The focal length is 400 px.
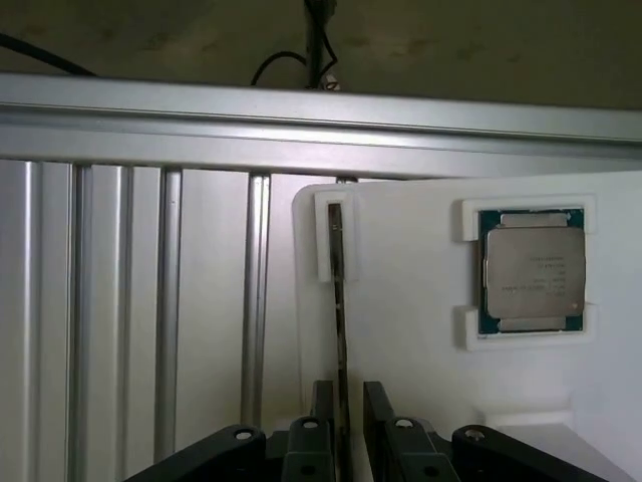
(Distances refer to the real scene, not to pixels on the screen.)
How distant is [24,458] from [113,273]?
9.2 centimetres

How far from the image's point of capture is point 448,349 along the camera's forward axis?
17.4 cm

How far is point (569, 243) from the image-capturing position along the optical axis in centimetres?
16.1

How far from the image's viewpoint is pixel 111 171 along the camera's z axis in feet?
0.57

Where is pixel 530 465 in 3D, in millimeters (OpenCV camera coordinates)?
(45, 47, 84)

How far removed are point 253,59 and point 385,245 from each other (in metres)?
0.98

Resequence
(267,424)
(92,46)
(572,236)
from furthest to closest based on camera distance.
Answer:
1. (92,46)
2. (267,424)
3. (572,236)

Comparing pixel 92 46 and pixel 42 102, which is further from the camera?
pixel 92 46

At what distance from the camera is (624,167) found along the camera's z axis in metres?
0.18

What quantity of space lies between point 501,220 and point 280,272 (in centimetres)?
9.7

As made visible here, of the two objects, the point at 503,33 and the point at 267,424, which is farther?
the point at 503,33

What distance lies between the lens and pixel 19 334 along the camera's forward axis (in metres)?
0.17

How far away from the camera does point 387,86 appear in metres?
1.02

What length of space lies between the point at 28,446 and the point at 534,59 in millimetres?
1260

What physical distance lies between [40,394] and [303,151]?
0.528ft

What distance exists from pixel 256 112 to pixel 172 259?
0.08 meters

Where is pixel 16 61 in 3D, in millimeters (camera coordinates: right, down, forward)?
(-768, -465, 988)

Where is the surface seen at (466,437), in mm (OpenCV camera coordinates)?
(36, 47, 97)

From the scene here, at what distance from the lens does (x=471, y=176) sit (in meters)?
0.18

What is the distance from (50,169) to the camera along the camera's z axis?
0.568 ft

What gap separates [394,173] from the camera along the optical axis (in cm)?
17.8

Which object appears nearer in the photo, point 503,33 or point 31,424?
point 31,424

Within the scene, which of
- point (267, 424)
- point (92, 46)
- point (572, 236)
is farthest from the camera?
point (92, 46)
